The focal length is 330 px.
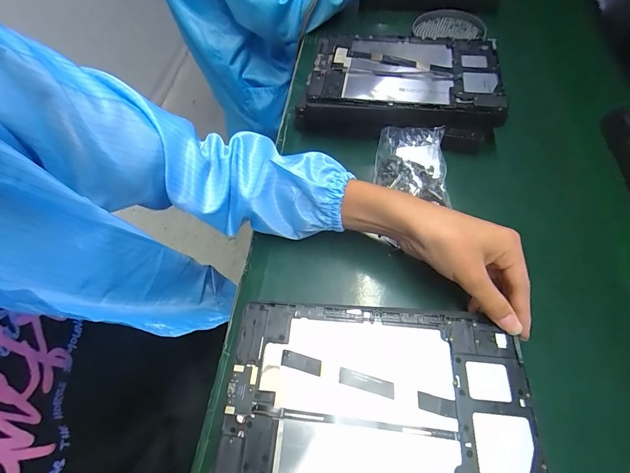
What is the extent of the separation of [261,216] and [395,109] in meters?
0.212

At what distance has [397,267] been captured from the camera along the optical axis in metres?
0.342

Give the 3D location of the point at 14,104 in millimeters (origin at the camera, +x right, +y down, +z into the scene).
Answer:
(-181, -80, 196)

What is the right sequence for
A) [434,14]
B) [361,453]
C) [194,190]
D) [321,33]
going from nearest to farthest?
[361,453]
[194,190]
[321,33]
[434,14]

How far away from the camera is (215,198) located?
1.087ft

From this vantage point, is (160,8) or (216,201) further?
(160,8)

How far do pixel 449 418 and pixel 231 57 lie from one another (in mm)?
710

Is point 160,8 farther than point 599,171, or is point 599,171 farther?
point 160,8

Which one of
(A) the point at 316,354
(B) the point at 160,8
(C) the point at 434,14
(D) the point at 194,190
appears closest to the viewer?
(A) the point at 316,354

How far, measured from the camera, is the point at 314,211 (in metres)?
0.321

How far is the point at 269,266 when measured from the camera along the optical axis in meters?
0.352

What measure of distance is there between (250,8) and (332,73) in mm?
244

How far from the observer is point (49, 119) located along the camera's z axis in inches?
8.47

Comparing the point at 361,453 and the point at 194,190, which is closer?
the point at 361,453

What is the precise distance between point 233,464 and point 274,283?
15.8 cm

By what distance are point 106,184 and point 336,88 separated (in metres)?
0.287

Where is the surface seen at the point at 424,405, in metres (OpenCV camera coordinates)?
(0.086, 0.133, 0.255)

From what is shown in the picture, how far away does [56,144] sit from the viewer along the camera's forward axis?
8.77 inches

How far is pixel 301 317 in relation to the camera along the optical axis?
0.295 metres

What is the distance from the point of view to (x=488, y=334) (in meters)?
0.280

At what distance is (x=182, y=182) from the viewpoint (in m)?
0.311

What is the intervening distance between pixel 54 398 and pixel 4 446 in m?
0.044

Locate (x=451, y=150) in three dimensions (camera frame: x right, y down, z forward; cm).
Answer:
(17.8, -11.1, 42.2)
